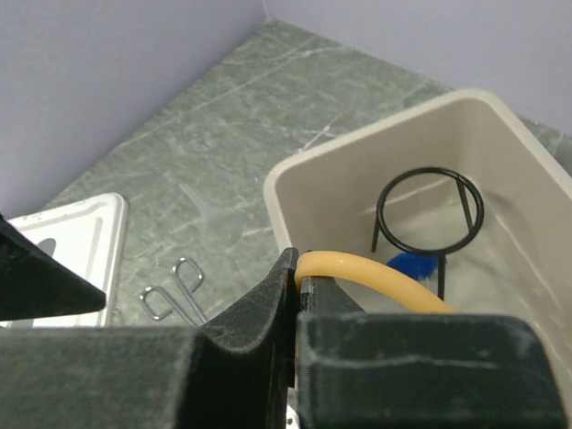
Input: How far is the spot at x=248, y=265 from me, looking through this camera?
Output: 47.9 cm
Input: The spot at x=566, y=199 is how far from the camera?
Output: 26.1 cm
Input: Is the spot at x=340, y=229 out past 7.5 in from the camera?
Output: yes
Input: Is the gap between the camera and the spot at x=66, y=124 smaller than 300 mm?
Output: no
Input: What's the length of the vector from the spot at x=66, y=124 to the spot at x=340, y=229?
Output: 46.8 cm
